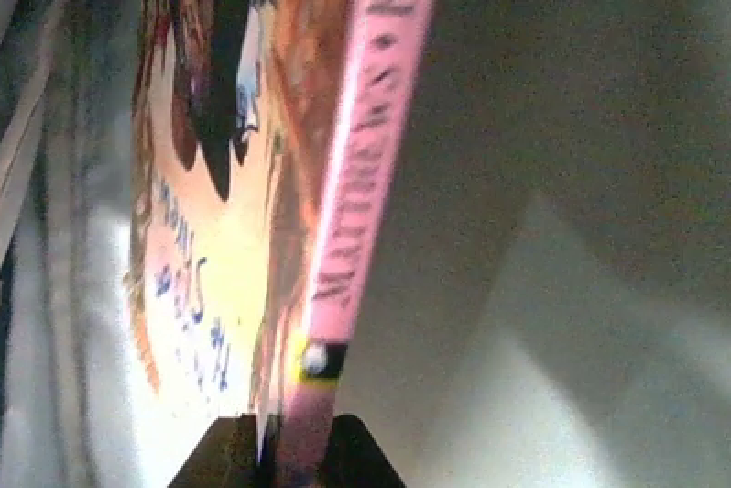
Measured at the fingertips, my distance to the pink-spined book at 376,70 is 5.8 cm.
